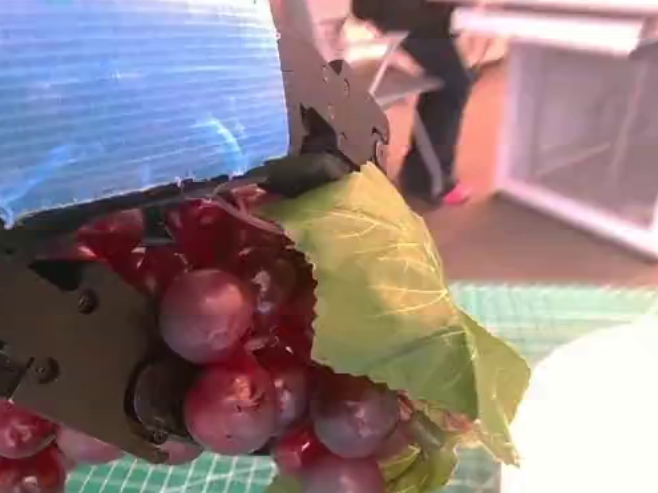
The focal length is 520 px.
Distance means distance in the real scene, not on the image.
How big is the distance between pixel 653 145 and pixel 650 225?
0.25 meters

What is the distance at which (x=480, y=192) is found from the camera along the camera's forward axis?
87.43 inches

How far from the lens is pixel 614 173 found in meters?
1.74

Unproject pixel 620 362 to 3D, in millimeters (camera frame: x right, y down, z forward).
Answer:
(123, 49, 226)

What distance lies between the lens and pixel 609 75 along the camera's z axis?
1.64 m

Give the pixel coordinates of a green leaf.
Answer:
[398, 287]

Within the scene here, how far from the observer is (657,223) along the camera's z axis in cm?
168.4

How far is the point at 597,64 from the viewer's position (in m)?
1.66

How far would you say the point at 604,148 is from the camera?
1.74 m

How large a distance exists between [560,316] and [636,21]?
1398 millimetres

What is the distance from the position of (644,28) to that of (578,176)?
0.54 metres

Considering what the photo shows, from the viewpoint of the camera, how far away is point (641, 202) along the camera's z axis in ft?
5.61

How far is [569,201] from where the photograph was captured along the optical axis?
190.1 centimetres

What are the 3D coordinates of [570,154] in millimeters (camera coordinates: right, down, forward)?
(815, -308, 1840)
